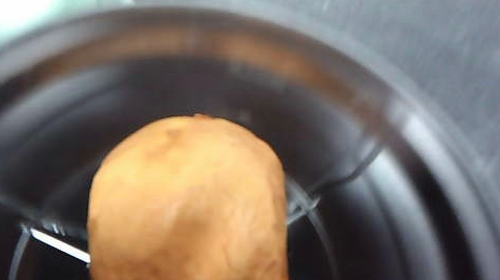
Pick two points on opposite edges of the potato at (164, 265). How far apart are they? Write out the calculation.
True span ~ 3.8 cm
Edges: (90, 265), (287, 265)
Span in pixels = 287 - 90 = 197 px
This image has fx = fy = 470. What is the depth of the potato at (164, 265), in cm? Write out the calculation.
Depth = focal length * true span / span in pixels = 470 * 3.8 / 197 = 9.1 cm
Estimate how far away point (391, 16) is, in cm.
26.3
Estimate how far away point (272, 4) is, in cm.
26.9
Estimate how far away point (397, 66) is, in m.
0.258
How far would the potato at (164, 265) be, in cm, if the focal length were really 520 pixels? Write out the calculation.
Depth = focal length * true span / span in pixels = 520 * 3.8 / 197 = 10.0 cm
